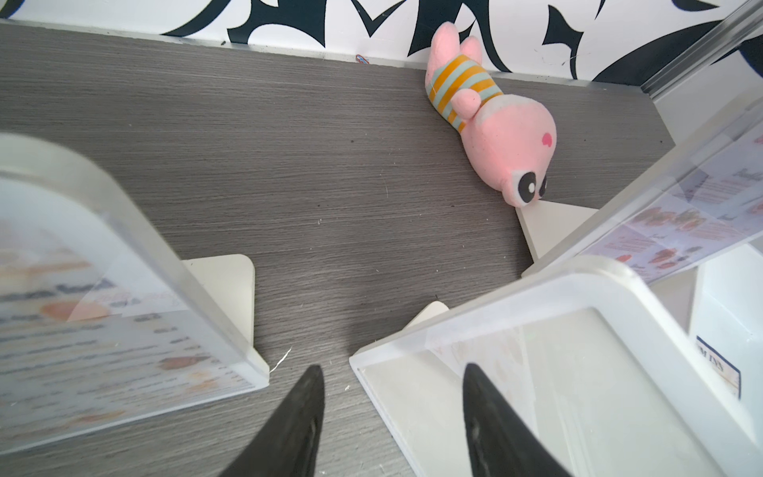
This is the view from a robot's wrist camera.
Seen from the wrist camera, the pink plush toy is offset from the fingertips by 11.1 centimeters to the right.
For the fingertips to be even with the pink plush toy, the arm must advance 23.0 centimeters.
To touch the DIM SUM INN menu, the robot must shift its gripper 8.6 centimeters to the left, 3.2 centimeters up and 0.1 centimeters back.
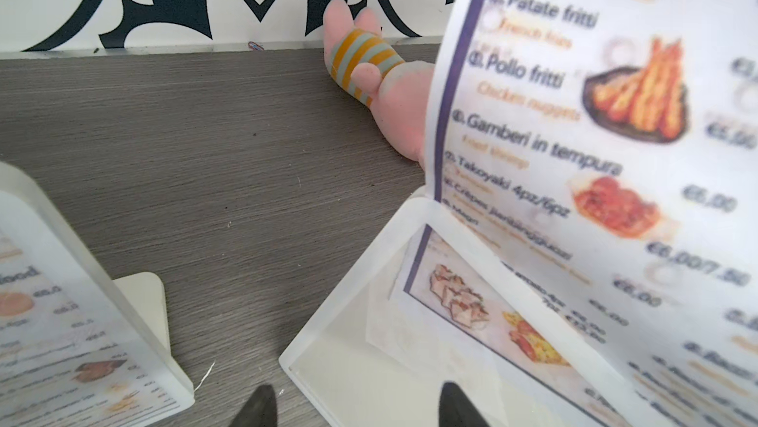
Seen from the wrist camera, the pink plush toy @ 376,73 is offset from the fingertips by 2.6 centimeters to the right.
For the fingertips to be even with the pink plush toy @ 376,73, the arm must advance 30.4 centimeters.
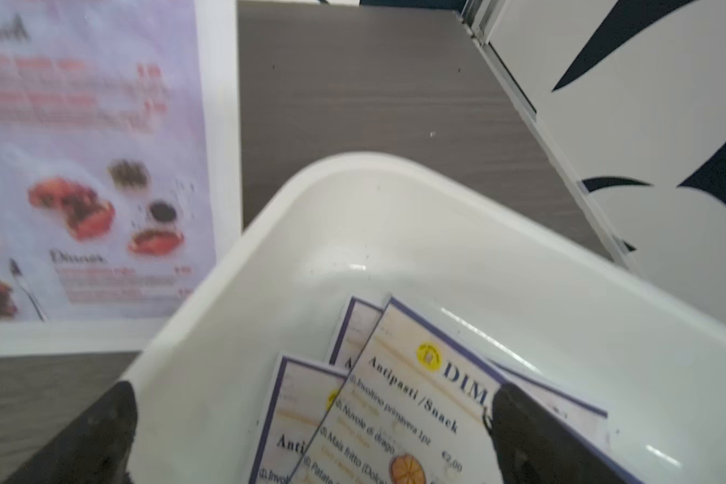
Seen from the wrist camera, the white tray @ 389,168 is offset from the fingertips by 2.7 centimeters to the right.
For the fingertips to be even with the white tray @ 389,168, the arm must advance 8.8 centimeters.
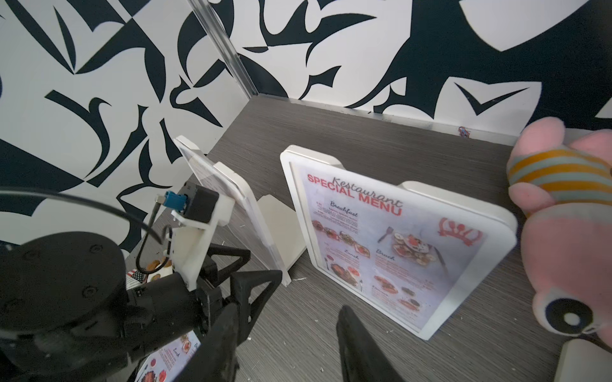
Seen from the wrist camera, the SPECIAL MENU holder @ 397,238 is offset from the fingertips by 7.9 centimeters to the right.
For the fingertips to be even with the SPECIAL MENU holder @ 397,238, the arm must advance 7.2 centimeters.
